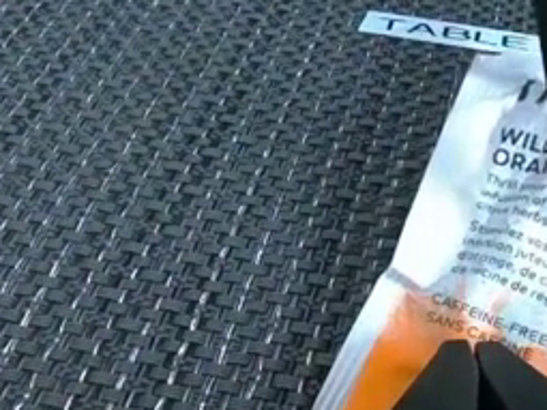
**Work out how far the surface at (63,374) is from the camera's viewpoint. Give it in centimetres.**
approximately 20.9 cm

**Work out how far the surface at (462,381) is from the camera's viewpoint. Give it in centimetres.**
approximately 8.6 cm

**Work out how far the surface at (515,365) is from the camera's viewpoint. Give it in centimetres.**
approximately 8.8 cm

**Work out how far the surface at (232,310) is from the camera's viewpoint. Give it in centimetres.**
approximately 21.4 cm

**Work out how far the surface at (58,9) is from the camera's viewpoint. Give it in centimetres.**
approximately 31.5 cm

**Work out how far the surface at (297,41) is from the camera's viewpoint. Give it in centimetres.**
approximately 28.8 cm

